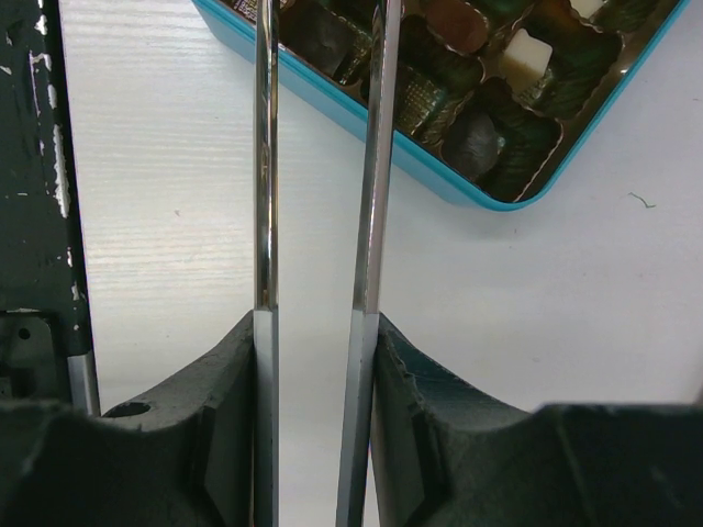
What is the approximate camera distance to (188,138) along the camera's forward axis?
0.795 ft

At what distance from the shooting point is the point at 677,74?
0.261m

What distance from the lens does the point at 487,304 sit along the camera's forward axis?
0.273 metres

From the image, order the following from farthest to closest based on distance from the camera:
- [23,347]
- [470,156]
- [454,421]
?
[23,347]
[470,156]
[454,421]

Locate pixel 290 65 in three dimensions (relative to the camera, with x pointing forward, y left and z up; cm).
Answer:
(20.2, 2.6, 8.5)

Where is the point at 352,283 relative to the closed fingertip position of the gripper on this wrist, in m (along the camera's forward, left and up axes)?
(0.114, -0.011, 0.006)

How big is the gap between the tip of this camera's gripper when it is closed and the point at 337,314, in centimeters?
11.7

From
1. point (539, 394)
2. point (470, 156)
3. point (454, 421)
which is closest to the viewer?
point (454, 421)

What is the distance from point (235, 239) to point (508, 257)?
150 millimetres

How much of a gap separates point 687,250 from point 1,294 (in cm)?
38.1

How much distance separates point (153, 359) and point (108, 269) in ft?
0.184

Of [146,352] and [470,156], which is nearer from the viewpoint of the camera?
[470,156]

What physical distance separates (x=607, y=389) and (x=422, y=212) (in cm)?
15.5

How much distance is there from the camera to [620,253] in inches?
10.83

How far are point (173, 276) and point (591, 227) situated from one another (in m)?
0.232

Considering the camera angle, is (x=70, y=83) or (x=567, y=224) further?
(x=567, y=224)

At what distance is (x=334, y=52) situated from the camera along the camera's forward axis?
0.763ft

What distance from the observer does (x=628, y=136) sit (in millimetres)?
264

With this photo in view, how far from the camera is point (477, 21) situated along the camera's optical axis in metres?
0.217

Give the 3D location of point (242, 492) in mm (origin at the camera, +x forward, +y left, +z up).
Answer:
(98, 23, -48)

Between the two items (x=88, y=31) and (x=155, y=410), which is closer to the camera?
(x=155, y=410)

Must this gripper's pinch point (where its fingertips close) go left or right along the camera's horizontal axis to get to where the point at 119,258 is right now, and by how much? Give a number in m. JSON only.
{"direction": "left", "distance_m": 0.115}

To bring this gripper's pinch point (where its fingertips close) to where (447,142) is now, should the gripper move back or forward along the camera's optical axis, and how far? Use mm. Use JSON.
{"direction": "forward", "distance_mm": 63}

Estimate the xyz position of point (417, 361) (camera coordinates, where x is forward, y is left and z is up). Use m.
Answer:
(0.101, -0.014, -0.021)

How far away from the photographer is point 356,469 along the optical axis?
0.355 ft

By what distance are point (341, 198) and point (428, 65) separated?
79 millimetres

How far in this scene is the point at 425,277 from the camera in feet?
0.875
